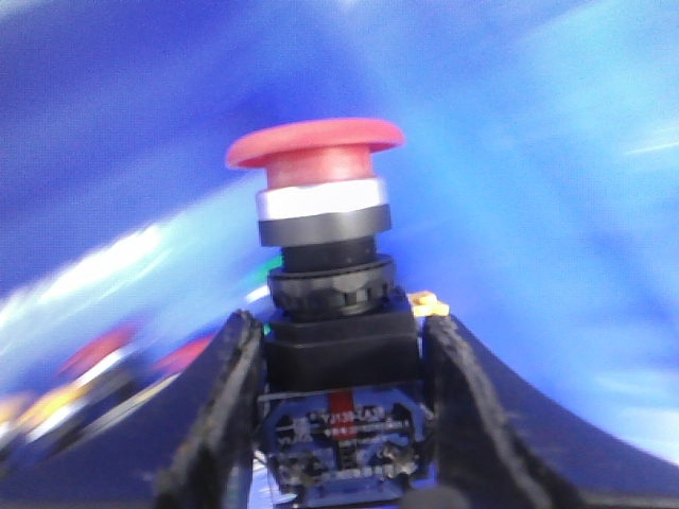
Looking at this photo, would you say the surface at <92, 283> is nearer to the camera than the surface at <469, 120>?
Nope
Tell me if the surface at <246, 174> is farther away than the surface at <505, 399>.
Yep
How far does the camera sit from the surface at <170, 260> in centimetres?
36.5 cm
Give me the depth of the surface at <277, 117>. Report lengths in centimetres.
31.8 cm
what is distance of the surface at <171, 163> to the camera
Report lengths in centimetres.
38.6 cm
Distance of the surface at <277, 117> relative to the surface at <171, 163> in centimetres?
11.2 cm
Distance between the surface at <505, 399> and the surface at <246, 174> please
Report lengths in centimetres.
33.4 cm
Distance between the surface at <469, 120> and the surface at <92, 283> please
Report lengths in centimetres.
26.7 cm
